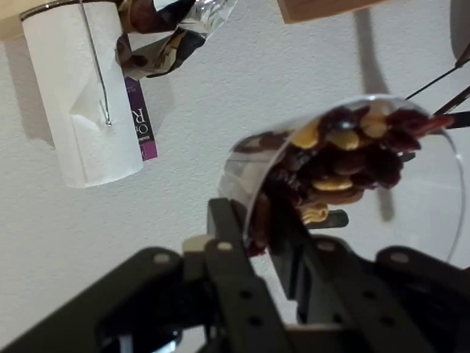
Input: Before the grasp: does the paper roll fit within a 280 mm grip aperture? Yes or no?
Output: Yes.
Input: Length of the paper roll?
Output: 285 mm.
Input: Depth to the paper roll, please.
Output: 739 mm.
